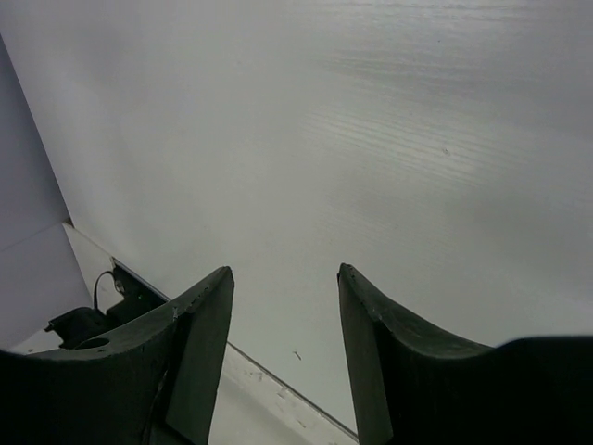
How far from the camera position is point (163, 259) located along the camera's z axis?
534mm

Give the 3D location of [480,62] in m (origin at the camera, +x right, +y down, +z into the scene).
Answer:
(0.094, -0.084, 0.186)

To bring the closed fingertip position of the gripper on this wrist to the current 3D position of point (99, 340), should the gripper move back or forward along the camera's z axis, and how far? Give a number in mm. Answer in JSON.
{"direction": "back", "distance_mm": 74}

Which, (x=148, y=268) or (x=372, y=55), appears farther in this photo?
(x=148, y=268)

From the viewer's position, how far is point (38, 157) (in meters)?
0.672

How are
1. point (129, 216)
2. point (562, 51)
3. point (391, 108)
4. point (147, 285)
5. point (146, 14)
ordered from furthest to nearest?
point (147, 285) → point (129, 216) → point (146, 14) → point (391, 108) → point (562, 51)

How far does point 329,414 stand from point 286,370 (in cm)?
7.3

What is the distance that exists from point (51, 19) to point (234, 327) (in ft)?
1.440

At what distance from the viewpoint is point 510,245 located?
21.8 centimetres

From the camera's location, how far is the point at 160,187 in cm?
44.7

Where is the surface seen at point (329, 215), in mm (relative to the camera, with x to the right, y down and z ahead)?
(25, -8, 297)

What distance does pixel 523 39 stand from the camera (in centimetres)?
17.1

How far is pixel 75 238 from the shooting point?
75.0 cm

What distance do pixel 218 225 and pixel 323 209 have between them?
0.153 m

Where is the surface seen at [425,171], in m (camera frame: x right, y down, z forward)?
(0.080, -0.034, 0.231)

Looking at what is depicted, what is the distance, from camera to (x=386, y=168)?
24.6cm

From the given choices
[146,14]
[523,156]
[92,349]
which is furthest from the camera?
[146,14]

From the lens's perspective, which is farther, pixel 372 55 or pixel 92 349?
pixel 372 55

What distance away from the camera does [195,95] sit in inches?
13.10

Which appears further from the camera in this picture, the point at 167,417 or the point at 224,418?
the point at 224,418

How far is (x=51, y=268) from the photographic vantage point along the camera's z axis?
78.0 centimetres

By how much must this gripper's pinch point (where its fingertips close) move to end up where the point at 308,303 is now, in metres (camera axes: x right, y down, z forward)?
(0.015, 0.059, 0.216)

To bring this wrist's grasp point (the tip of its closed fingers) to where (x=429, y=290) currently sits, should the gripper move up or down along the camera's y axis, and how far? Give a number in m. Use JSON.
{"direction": "down", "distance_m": 0.029}

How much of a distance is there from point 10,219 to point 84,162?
255 millimetres

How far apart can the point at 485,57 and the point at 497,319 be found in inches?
6.49

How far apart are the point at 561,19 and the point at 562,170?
7.0 centimetres

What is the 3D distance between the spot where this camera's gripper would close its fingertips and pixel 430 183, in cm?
13.0
